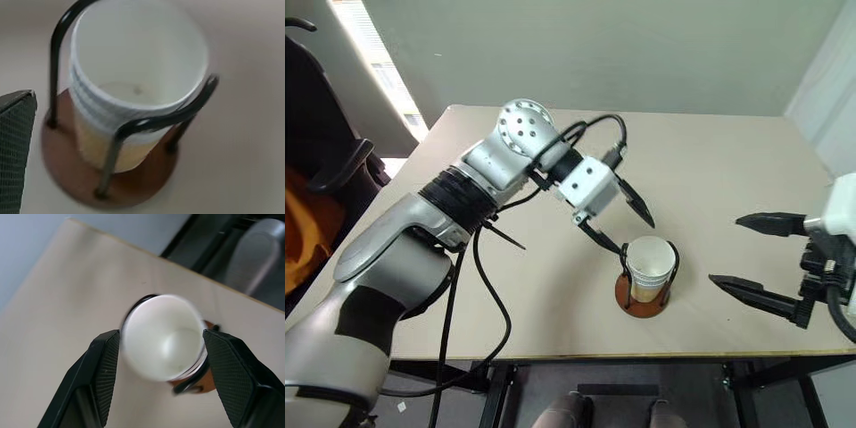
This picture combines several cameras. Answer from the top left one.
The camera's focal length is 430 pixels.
The surface at (6, 119) has a depth from the camera of 0.085 metres.
The surface at (120, 10) appears at a camera distance of 0.233 metres.
The surface at (157, 177) has a depth from the camera of 0.316 metres.
